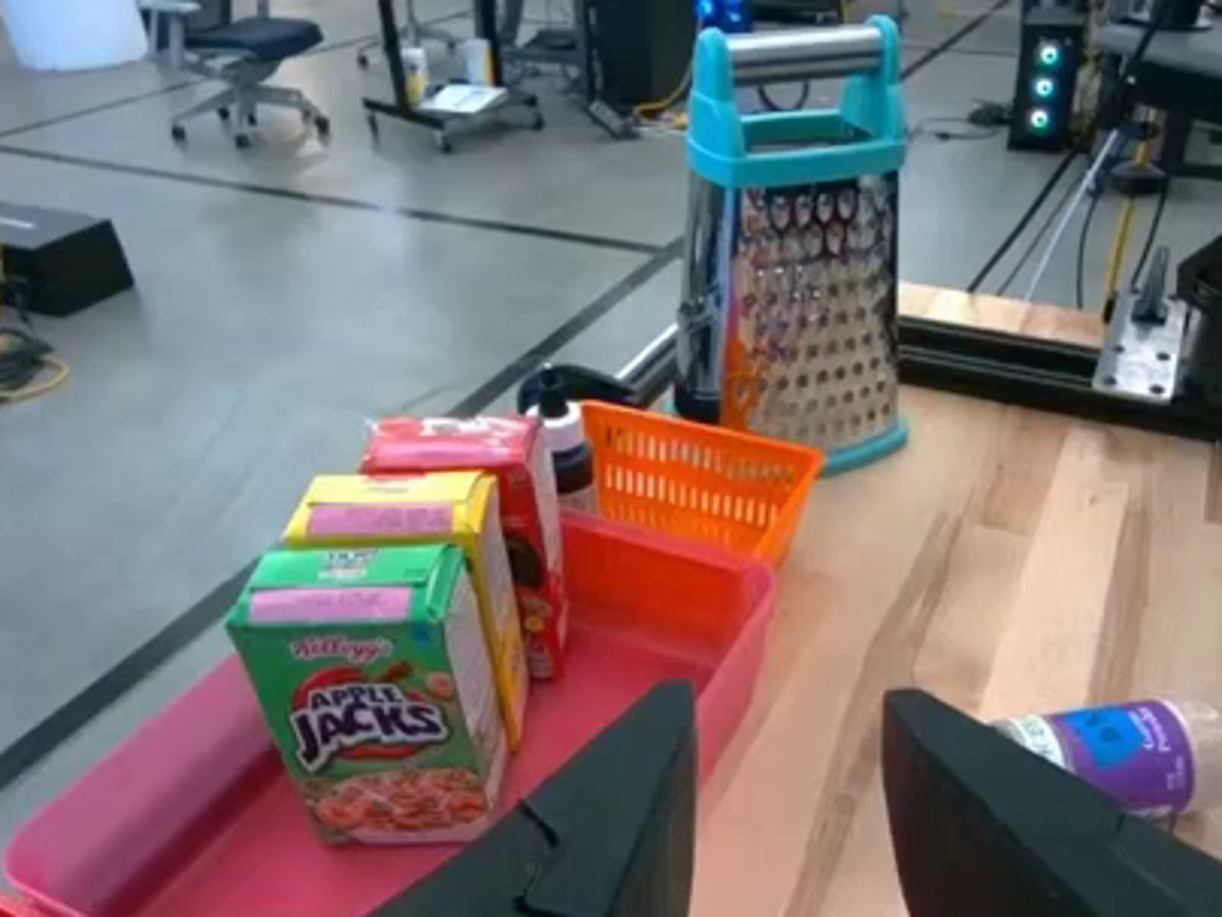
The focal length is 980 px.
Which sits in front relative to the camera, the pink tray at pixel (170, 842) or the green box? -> green box
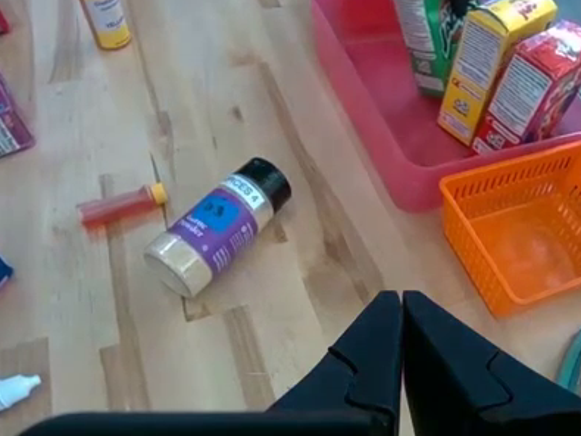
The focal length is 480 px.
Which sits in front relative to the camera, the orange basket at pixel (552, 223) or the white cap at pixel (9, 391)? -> white cap
